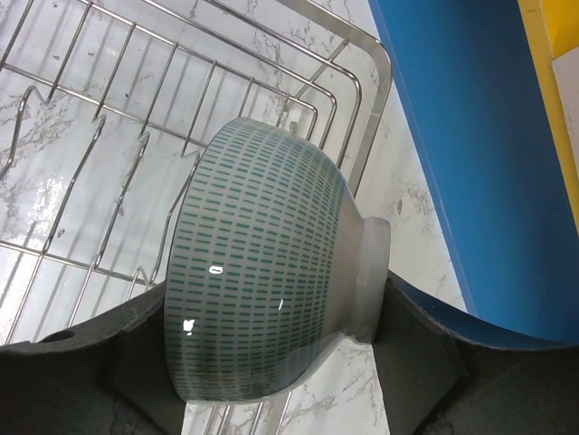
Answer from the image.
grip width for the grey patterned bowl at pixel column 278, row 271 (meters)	0.07
